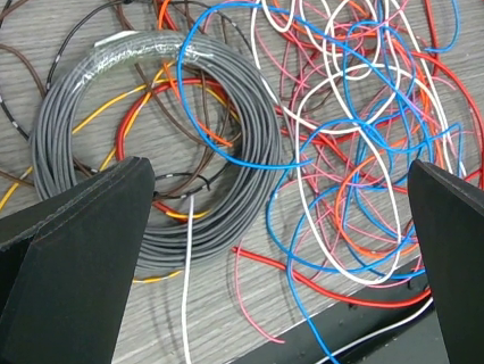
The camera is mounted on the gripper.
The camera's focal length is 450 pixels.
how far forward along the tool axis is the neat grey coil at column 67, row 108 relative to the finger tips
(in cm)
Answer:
About 4.5 cm.
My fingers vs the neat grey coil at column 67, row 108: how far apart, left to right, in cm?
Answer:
9.3 cm left.
